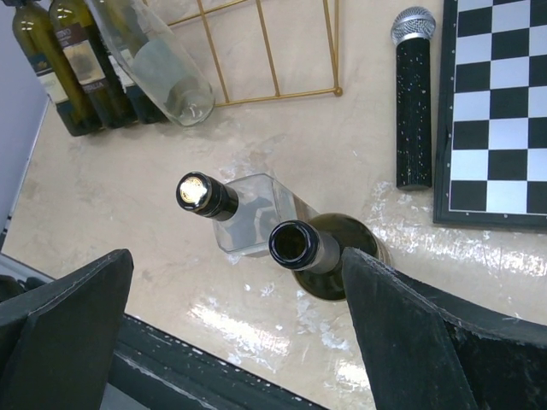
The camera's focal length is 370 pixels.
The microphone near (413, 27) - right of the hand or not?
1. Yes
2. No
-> 1. Yes
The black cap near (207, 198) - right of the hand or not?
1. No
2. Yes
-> 1. No
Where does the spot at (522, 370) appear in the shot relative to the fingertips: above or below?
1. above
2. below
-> 2. below
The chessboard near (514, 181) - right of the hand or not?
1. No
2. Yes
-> 2. Yes
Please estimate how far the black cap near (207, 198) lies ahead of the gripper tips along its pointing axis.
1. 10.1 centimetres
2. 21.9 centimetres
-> 1. 10.1 centimetres
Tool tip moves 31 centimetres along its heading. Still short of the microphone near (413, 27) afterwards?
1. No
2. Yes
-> 2. Yes
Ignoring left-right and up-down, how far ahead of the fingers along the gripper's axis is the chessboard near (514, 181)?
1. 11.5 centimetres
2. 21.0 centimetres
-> 2. 21.0 centimetres
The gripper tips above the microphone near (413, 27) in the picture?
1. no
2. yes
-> 1. no
